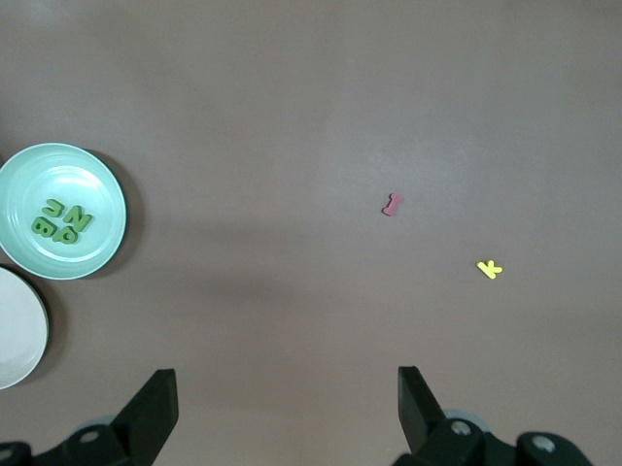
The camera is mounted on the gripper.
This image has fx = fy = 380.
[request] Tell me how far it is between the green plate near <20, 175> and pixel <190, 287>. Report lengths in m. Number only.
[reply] 0.296
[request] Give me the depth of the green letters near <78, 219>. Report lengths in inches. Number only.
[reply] 22.0
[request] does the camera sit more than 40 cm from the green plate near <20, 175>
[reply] Yes.
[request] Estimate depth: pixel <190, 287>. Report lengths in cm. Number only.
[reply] 57.7
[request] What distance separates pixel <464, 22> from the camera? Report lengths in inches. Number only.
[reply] 21.0
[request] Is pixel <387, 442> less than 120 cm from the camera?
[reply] Yes.
